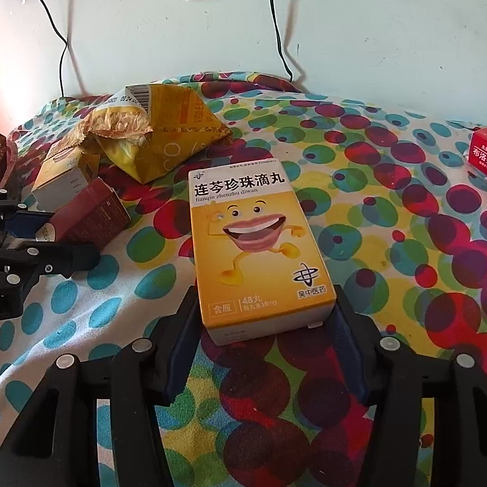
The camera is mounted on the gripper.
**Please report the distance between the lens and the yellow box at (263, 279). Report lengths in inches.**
approx. 4.1 inches

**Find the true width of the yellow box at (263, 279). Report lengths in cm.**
approx. 5.0 centimetres

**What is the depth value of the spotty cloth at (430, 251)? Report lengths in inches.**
approx. 5.4 inches

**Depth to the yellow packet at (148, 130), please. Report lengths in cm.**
approx. 12.6 centimetres

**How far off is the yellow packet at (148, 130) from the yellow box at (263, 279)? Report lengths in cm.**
approx. 9.5 centimetres

